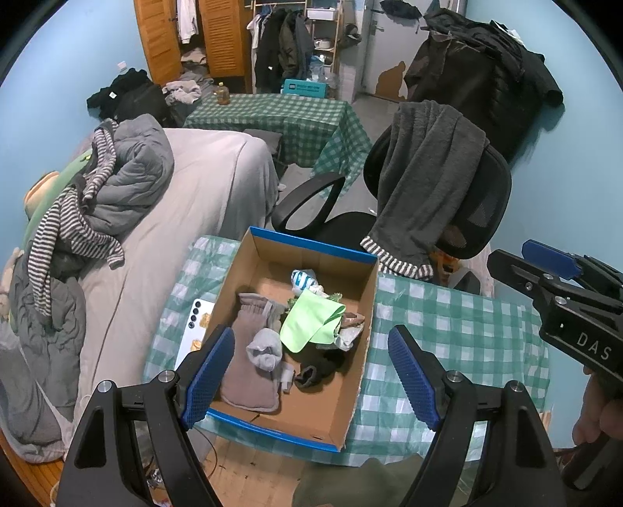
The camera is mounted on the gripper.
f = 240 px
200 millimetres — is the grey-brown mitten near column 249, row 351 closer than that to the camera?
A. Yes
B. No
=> B. No
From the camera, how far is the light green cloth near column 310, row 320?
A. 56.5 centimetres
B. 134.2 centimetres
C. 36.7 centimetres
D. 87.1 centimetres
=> C. 36.7 centimetres
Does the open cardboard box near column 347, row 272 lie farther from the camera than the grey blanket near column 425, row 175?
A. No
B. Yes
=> A. No
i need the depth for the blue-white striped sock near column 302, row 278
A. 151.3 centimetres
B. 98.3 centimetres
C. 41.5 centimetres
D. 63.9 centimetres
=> C. 41.5 centimetres
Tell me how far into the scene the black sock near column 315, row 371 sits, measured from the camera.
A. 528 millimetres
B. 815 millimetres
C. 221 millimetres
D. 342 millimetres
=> D. 342 millimetres
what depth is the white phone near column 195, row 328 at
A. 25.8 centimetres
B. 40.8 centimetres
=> B. 40.8 centimetres
